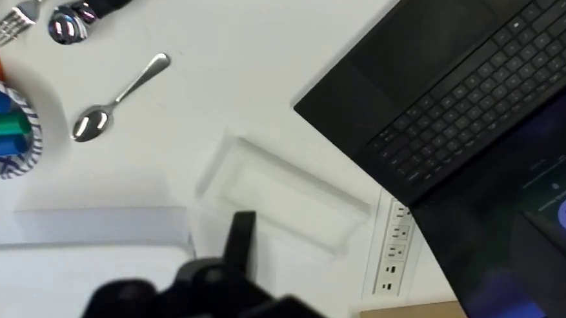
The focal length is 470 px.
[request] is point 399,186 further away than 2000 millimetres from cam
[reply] No.
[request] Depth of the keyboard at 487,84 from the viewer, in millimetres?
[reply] 568 millimetres.
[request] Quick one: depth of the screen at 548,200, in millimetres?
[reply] 514 millimetres.
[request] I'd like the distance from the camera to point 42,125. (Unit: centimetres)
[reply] 65.1 centimetres.
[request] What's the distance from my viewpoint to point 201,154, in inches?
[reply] 25.9 inches.
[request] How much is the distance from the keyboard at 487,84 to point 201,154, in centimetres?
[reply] 38.0 centimetres.
